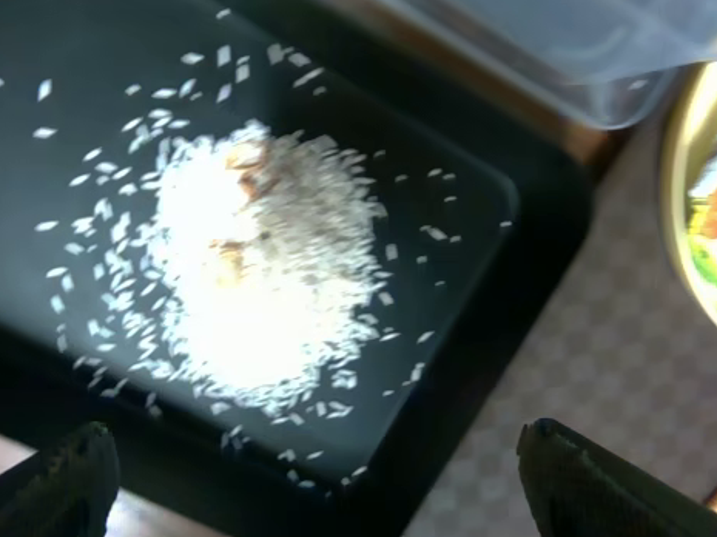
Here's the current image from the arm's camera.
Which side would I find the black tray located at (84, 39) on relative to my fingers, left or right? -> Left.
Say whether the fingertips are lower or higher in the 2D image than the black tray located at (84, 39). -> Lower.
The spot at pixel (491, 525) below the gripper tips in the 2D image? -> Yes.
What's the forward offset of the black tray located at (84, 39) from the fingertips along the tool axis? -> 14.2 centimetres.
